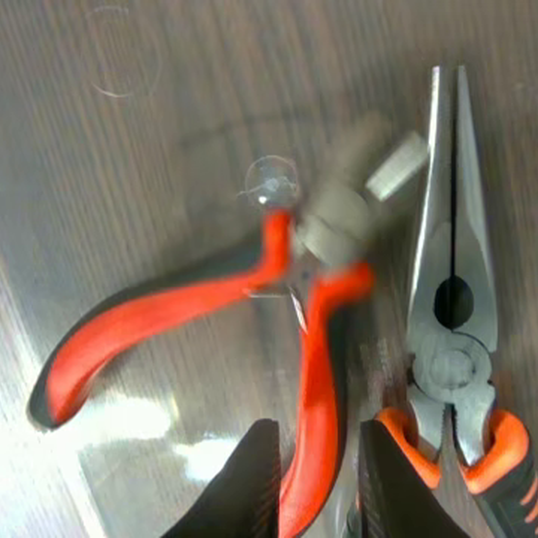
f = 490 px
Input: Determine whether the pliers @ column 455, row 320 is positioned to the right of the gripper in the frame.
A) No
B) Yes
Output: B
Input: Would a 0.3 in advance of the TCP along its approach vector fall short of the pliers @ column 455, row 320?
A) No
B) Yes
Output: B
